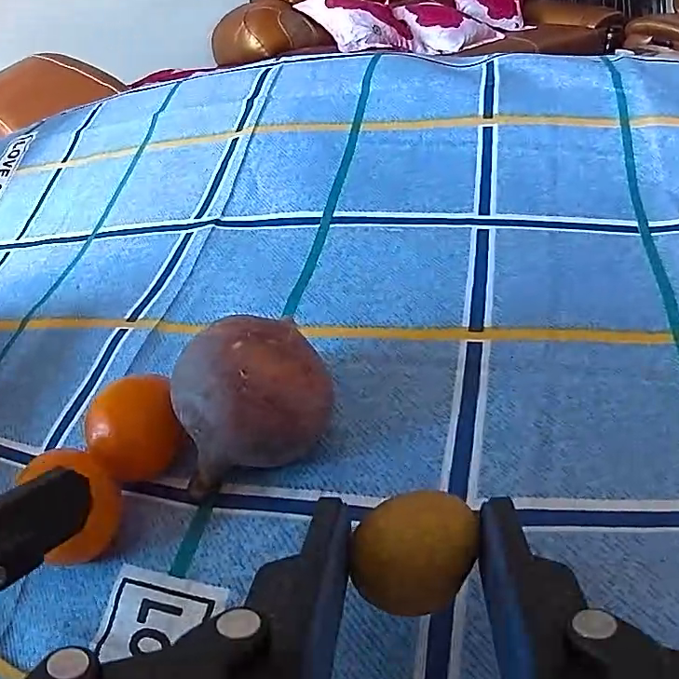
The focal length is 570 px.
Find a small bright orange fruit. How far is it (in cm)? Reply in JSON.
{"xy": [130, 425], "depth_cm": 16.2}
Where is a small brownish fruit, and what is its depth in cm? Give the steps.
Location: (414, 547)
Edge pixels: (359, 523), (466, 577)
Size in the image = sqrt((466 - 359)**2 + (577 - 523)**2) = 120 px
Physical size ~ 2.4 cm
Depth = focal length * physical size / size in the image = 570 * 2.4 / 120 = 11.4 cm
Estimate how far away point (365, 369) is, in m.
0.206
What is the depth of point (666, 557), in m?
0.136
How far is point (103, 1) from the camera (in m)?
1.736
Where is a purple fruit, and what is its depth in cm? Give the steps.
Location: (250, 387)
Edge pixels: (215, 322), (272, 466)
Size in the image = sqrt((272 - 215)**2 + (466 - 322)**2) = 155 px
Physical size ~ 4.5 cm
Depth = focal length * physical size / size in the image = 570 * 4.5 / 155 = 16.5 cm
